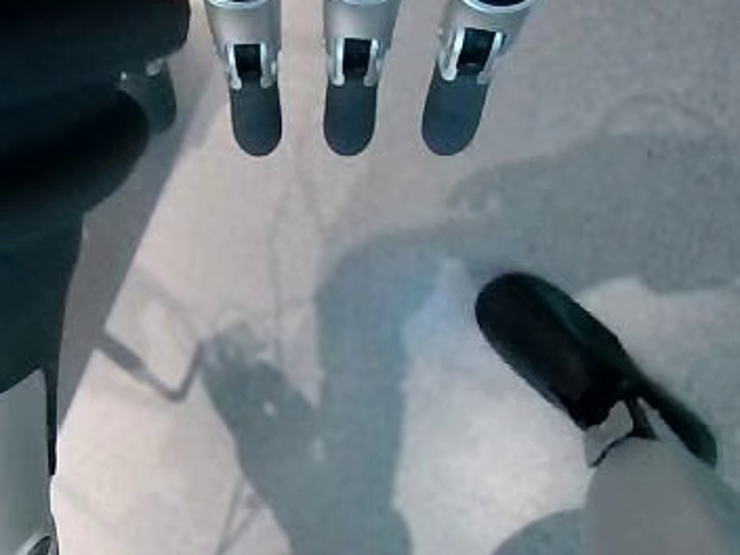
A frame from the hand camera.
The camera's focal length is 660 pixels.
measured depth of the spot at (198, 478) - 68.1 cm.
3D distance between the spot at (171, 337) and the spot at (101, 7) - 66.8 cm.
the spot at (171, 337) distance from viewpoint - 69.8 cm.
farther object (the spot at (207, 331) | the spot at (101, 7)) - The spot at (207, 331).
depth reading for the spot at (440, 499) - 60.4 cm.
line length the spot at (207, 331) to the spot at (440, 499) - 28.4 cm.
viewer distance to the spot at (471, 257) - 60.5 cm.
